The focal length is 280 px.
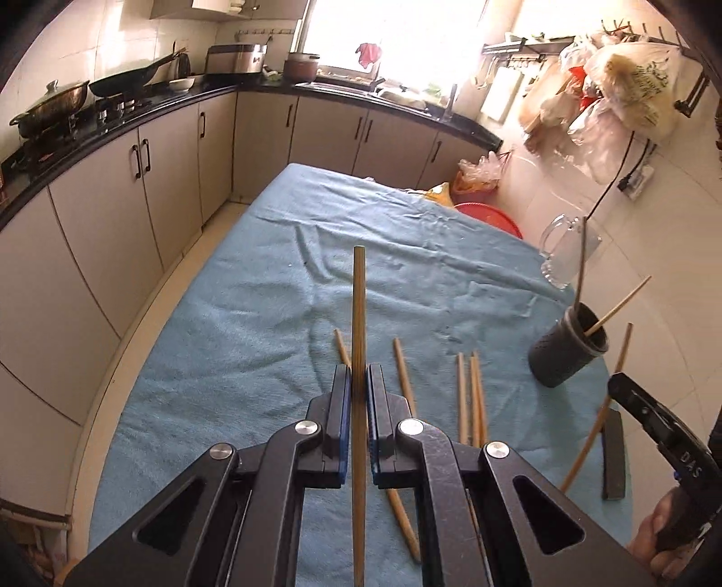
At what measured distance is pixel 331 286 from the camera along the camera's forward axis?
1.069ft

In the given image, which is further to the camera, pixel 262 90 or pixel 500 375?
pixel 262 90

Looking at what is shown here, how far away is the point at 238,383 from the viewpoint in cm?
21.9

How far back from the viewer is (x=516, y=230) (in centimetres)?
86.2

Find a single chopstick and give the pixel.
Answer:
(359, 325)

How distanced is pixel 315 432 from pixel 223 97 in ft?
4.928

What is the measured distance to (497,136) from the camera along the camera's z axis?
3.935 feet

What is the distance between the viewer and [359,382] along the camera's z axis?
0.378ft

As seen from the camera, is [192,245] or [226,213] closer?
[192,245]

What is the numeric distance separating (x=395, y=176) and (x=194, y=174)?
3.416ft

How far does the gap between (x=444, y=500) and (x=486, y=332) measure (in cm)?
33.2

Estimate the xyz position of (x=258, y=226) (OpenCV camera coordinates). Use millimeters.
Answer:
(-140, -104, 362)

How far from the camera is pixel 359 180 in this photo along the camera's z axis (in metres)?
0.539

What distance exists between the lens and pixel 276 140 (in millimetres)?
1287

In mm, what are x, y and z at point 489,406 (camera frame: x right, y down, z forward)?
(146, 117, 269)

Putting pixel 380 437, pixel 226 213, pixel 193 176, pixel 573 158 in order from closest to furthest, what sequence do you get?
pixel 380 437
pixel 573 158
pixel 193 176
pixel 226 213

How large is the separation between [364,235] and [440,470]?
14.80 inches

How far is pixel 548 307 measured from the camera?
43.2 cm
